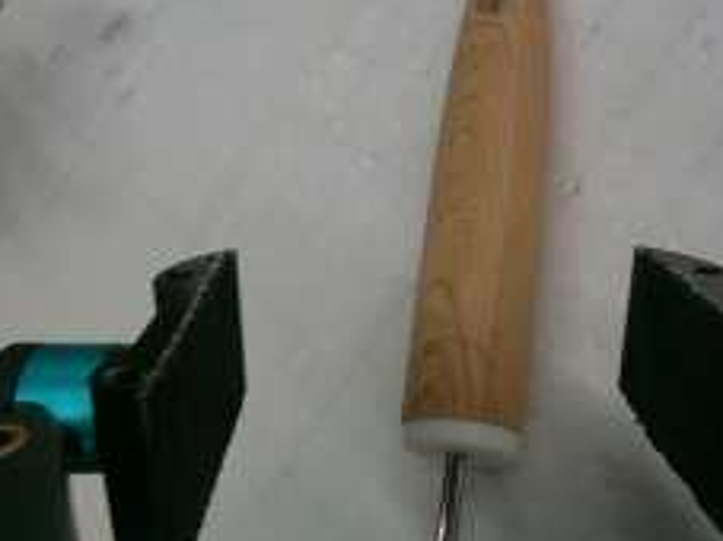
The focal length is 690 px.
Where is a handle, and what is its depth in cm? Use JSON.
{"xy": [482, 233], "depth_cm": 12.7}
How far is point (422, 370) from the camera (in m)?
0.124
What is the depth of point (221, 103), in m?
0.229
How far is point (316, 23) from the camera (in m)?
0.216
